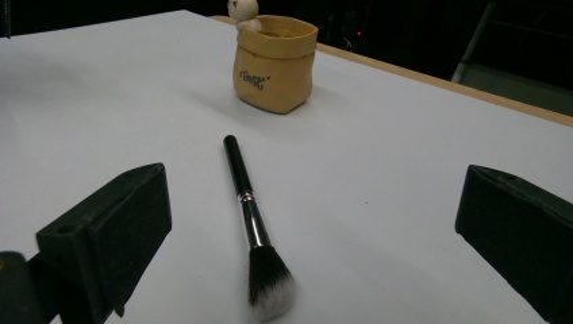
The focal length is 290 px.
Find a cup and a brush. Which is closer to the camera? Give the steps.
Cup: pixel (275, 64), depth ≈ 26.8 cm
Brush: pixel (246, 208), depth ≈ 18.6 cm
Comparison: 18.6 < 26.8
Closer: brush
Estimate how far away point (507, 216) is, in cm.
7.4
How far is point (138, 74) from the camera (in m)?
0.356
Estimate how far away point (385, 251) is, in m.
0.179
